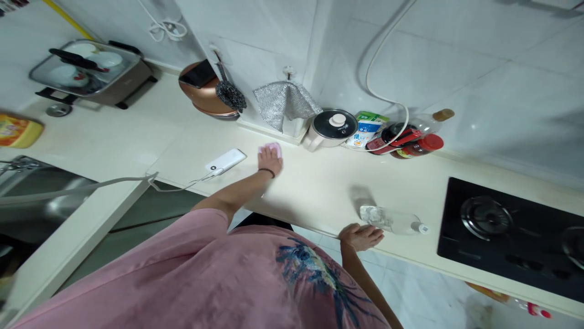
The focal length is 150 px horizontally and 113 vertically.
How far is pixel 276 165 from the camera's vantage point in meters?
0.565

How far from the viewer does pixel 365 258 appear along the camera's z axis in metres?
1.366

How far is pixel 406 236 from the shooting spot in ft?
1.856

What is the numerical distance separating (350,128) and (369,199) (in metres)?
0.381

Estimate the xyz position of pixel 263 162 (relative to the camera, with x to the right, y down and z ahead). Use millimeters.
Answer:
(-114, -6, 574)

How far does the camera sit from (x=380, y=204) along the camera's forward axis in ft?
1.949

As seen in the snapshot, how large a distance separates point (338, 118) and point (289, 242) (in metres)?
0.481

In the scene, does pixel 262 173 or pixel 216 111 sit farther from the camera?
pixel 216 111

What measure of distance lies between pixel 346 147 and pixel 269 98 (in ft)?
1.439

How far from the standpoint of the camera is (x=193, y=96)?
48.2 centimetres

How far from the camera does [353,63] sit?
38.0cm

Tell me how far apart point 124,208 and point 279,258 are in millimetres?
733

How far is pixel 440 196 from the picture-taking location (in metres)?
0.627

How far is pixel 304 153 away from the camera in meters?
0.631

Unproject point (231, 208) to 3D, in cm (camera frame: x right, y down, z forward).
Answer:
(-14.9, 14.8, 35.8)

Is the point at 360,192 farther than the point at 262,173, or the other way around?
the point at 360,192

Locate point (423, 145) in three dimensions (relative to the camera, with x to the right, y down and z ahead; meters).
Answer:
(0.472, -0.086, 0.520)

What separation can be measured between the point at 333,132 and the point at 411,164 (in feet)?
1.314

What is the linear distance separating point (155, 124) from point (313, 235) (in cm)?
152.2

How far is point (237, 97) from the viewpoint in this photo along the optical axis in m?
0.389
